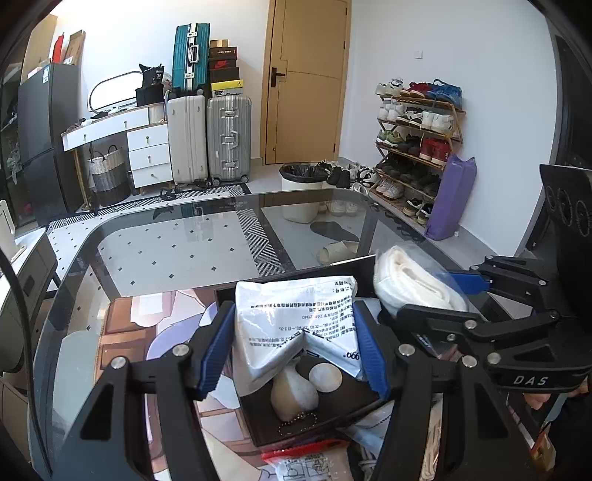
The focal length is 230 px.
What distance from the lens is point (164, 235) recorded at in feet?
1.241

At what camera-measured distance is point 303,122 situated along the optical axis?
2.176 metres

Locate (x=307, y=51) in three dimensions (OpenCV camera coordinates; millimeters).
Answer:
(125, -1982, 1686)

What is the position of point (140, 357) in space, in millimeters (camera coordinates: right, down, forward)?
(-155, 112, 169)

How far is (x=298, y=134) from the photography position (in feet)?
7.353

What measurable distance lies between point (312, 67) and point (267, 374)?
258.0 centimetres

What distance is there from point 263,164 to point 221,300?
2332 millimetres

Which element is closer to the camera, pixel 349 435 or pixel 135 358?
pixel 349 435

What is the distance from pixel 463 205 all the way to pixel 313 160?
1.725m

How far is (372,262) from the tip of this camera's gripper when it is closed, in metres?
0.118

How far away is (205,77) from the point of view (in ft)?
4.169

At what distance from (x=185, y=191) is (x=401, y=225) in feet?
5.435

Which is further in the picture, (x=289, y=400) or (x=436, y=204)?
(x=436, y=204)

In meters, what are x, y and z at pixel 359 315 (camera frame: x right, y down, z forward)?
(0.032, 0.034, 0.105)

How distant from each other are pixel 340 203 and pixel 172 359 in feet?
1.783

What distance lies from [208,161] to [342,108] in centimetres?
162.0

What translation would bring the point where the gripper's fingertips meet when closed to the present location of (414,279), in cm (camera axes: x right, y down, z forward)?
(8.4, -1.1, 1.2)

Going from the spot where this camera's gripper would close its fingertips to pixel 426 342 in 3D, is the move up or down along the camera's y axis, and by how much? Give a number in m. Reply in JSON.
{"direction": "down", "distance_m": 0.027}

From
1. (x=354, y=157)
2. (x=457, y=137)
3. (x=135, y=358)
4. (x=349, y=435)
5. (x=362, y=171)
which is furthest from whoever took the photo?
(x=354, y=157)

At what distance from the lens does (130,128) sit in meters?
1.194

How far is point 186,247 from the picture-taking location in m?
0.353

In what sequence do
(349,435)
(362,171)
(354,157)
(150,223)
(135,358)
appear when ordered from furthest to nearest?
(354,157) → (362,171) → (150,223) → (135,358) → (349,435)

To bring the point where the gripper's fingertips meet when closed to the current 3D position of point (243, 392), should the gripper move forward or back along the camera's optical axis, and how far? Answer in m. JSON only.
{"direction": "back", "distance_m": 0.038}

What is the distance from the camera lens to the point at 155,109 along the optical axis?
123.5 cm

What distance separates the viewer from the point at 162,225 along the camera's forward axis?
405 millimetres

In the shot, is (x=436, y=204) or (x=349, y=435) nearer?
(x=349, y=435)

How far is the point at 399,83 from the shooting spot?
123.2cm
